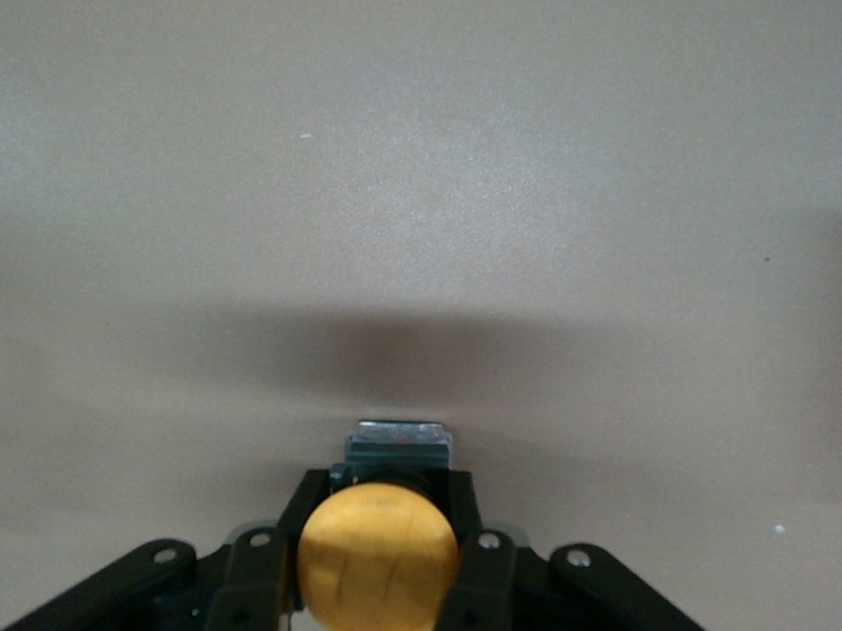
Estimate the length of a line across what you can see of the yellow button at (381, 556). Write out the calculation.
True size ≈ 3.7 cm
Endpoints: (297, 556), (457, 556)
Apparent size = 457 − 297 = 160 px
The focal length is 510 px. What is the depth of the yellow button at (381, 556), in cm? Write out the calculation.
Distance = focal length × true size / apparent size = 510 × 3.7 / 160 = 11.8 cm
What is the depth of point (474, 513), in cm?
13.2
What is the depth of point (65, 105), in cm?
18.6
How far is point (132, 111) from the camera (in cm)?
18.6
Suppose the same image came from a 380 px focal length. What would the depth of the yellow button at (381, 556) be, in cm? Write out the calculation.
Distance = focal length × true size / apparent size = 380 × 3.7 / 160 = 8.8 cm
